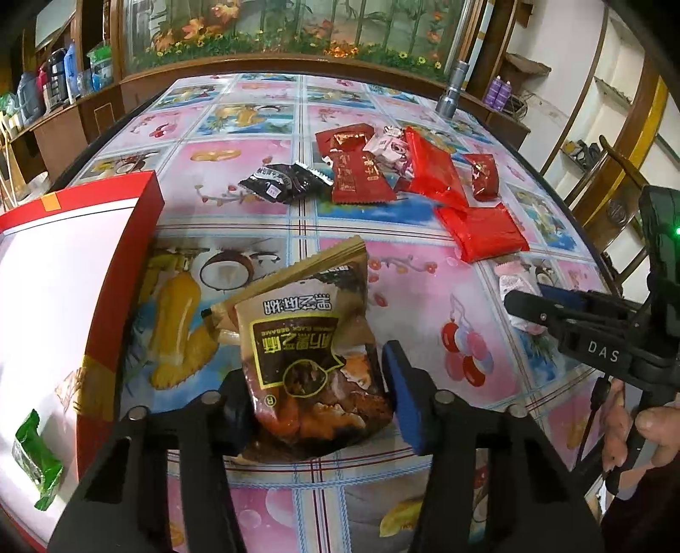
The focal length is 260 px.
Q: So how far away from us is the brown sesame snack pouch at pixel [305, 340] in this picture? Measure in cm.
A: Depth: 9.0 cm.
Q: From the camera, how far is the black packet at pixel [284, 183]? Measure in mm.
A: 184 mm or so.
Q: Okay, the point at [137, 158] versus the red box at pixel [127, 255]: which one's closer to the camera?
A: The red box at pixel [127, 255] is nearer the lens.
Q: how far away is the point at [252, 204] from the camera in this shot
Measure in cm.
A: The point at [252, 204] sits about 19.2 cm away.
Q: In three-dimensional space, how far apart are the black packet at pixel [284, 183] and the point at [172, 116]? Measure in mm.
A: About 298 mm apart.
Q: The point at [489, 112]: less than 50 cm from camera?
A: no
